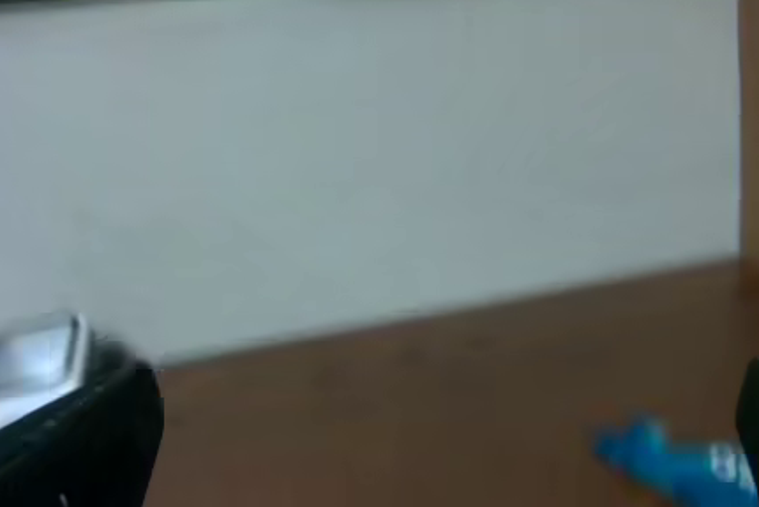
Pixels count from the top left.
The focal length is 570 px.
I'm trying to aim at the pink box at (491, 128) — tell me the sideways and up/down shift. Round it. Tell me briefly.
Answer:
No pink box in view, so I can't say.
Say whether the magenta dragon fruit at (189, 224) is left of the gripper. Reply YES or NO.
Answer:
I don't see a magenta dragon fruit.
